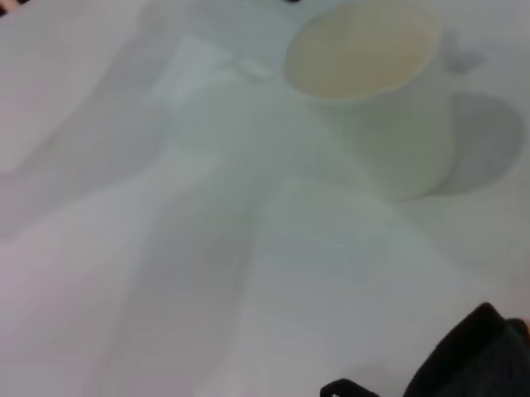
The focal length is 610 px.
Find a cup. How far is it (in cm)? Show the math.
Position in the image: (365, 64)
Edge pixels: (331, 11), (452, 164)
Size in pixels = √((452 - 331)² + (164 - 11)²) = 195 px
True size ≈ 9.7 cm
Depth = focal length × true size / size in pixels = 610 × 9.7 / 195 = 30.3 cm
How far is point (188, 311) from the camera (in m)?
0.312
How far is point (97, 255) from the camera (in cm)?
35.9
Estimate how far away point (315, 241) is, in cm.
31.4
